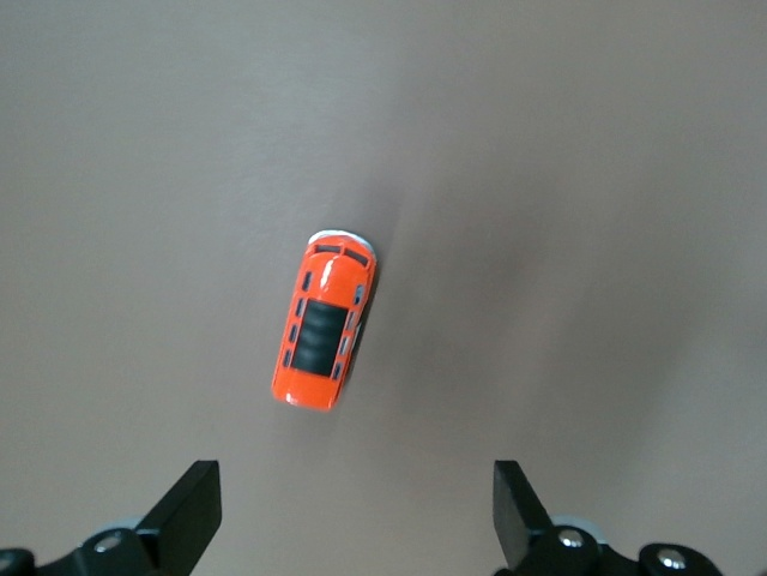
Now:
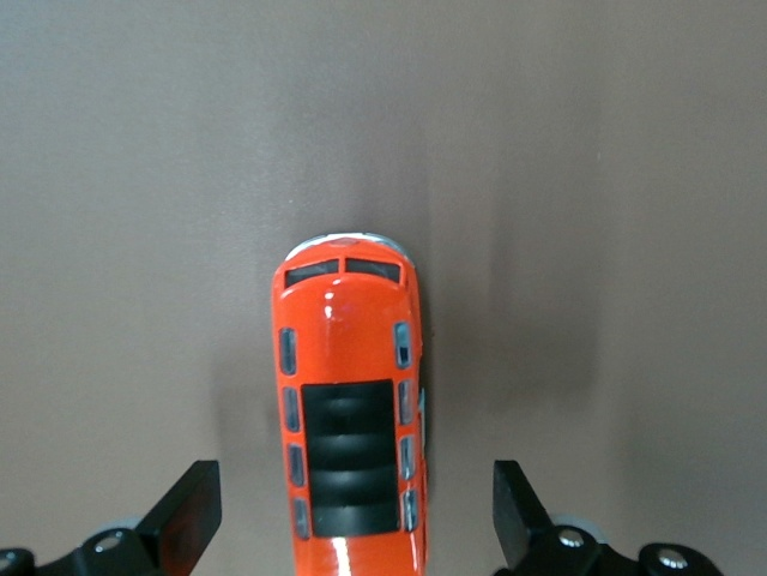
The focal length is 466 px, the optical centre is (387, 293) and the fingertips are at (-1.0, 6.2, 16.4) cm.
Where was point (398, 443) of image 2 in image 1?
[342, 337]
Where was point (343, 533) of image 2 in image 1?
[304, 368]
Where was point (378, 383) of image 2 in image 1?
[342, 308]
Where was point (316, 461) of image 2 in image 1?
[303, 334]
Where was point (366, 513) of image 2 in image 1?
[317, 363]
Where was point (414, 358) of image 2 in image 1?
[361, 303]
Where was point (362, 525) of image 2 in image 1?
[314, 369]
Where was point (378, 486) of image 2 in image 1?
[327, 353]
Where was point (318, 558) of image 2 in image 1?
[289, 377]
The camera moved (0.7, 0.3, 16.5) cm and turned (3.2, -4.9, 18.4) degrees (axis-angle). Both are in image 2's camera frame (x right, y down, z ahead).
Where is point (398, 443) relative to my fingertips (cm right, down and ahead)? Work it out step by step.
Match in image 1: (342, 337)
Lens distortion: small
Corrected for the turn = (342, 337) rotated by (-3.2, 4.9, -18.4) degrees = (402, 368)
Shift in y = 368 - 443 = -75 px
Pixels from centre = 368 - 293 = 75 px
Depth = (focal length * move down - pixels from centre * move ahead) / shift = (466 * 0.3 - 75 * 16.5) / (-75) = (139.8 - 1237.5) / (-75) = -1097.7 / (-75) = 14.6 cm
Right of the camera = (x - centre x) * depth / focal length = (398 - 387) * 14.6 / 466 = 0.3 cm
Down from the camera = (y - centre y) * depth / focal length = (443 - 293) * 14.6 / 466 = 4.7 cm
Offset = (right, down, depth) - fingertips = (0.3, 4.7, 14.6) - (-1.0, 6.2, 16.4) = (1.3, -1.5, -1.8) cm
Would closing now pinch that exact spot? maybe
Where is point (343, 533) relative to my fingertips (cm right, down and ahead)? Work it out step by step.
Match in image 1: (304, 368)
Lens distortion: small
Corrected for the turn = (304, 368) rotated by (-3.2, 4.9, -18.4) degrees = (375, 410)
Shift in y = 410 - 533 = -123 px
Pixels from centre = 410 - 293 = 117 px
Depth = (focal length * move down - pixels from centre * move ahead) / shift = (466 * 0.3 - 117 * 16.5) / (-123) = (139.8 - 1930.5) / (-123) = -1790.7 / (-123) = 14.6 cm
Right of the camera = (x - centre x) * depth / focal length = (343 - 387) * 14.6 / 466 = -1.4 cm
Down from the camera = (y - centre y) * depth / focal length = (533 - 293) * 14.6 / 466 = 7.5 cm
Offset = (right, down, depth) - fingertips = (-1.4, 7.5, 14.6) - (-1.0, 6.2, 16.4) = (-0.4, 1.3, -1.8) cm
Would closing now pinch that exact spot? maybe
